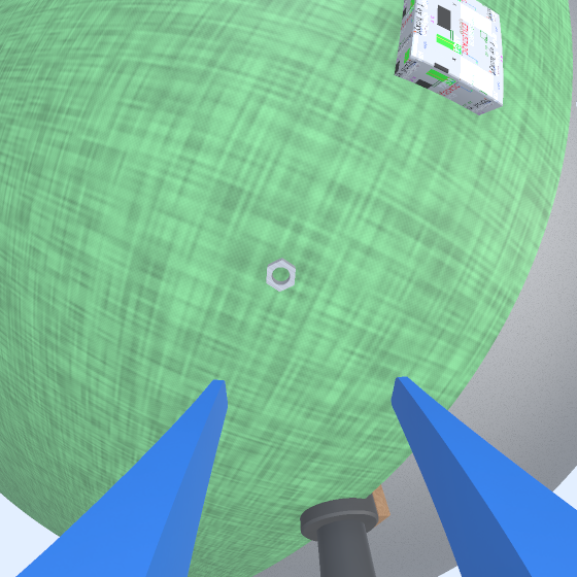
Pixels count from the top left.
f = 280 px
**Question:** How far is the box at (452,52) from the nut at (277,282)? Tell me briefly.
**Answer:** Just about 7.1 inches.

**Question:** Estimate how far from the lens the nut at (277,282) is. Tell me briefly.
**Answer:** Approximately 6.3 inches.

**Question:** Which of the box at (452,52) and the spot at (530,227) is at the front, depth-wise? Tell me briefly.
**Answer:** Closer: the box at (452,52)

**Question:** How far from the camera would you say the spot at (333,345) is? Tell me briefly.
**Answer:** Looks like 7.0 inches.

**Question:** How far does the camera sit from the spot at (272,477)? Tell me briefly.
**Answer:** Roughly 8.6 inches.

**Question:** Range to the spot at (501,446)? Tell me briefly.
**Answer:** 47.5 inches from the camera.

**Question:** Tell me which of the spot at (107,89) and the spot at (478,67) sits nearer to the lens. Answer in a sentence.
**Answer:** It's the spot at (478,67).

